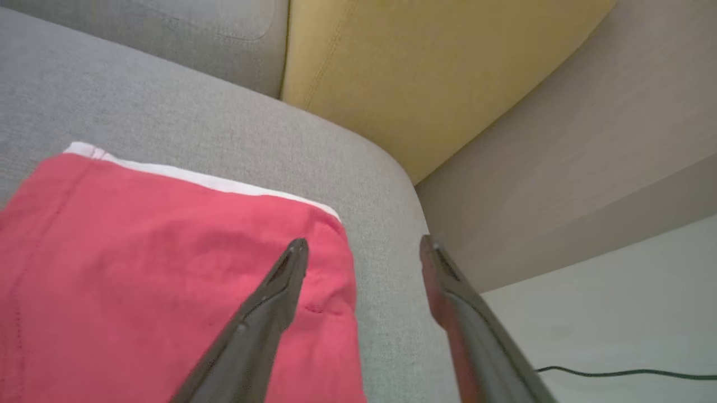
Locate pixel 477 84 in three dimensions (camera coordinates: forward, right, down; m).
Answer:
(0.354, 0.153, -0.181)

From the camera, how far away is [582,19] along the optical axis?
29.8cm

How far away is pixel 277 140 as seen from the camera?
26.9cm

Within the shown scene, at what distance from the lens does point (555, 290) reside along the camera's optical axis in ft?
1.854

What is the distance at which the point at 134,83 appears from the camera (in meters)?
0.219

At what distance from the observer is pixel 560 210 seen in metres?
0.365

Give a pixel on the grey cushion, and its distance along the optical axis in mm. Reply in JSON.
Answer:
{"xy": [223, 122], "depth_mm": 245}

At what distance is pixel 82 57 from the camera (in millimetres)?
208

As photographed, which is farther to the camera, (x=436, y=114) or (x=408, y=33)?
(x=436, y=114)

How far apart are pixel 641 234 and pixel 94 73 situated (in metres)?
0.702

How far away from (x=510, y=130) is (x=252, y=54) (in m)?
0.404

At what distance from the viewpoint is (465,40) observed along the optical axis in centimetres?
30.4

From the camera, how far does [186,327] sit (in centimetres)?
14.9

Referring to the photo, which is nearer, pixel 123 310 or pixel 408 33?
pixel 123 310

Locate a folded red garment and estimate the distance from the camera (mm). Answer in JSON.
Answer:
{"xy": [156, 269], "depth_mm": 155}

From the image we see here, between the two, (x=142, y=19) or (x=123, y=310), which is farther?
(x=142, y=19)

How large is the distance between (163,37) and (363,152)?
0.877 ft

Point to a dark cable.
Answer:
(617, 373)

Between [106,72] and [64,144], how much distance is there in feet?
0.292

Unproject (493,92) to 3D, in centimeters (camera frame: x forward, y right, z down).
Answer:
(36.9, 18.2, -17.9)
